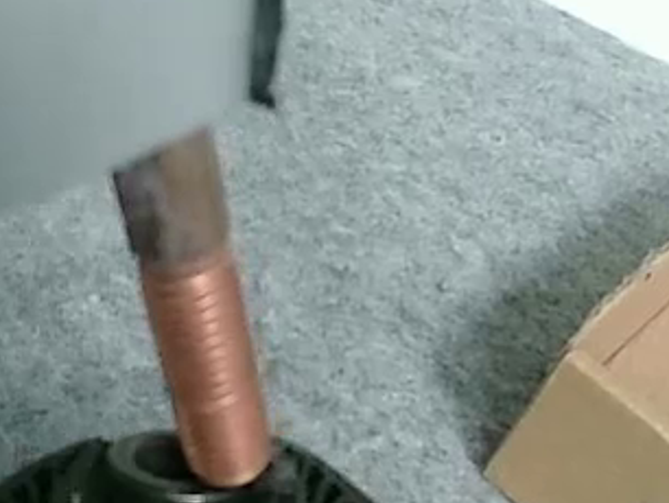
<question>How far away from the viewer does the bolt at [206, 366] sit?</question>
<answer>10.0 cm, roughly.</answer>
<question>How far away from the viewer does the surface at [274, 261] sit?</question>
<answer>29.7 cm, roughly.</answer>
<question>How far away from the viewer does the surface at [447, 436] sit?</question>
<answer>26.6 cm, roughly.</answer>
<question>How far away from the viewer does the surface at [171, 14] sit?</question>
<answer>7.0 cm, roughly.</answer>
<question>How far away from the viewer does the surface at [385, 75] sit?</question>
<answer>39.2 cm, roughly.</answer>
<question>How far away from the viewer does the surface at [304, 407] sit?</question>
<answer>25.8 cm, roughly.</answer>
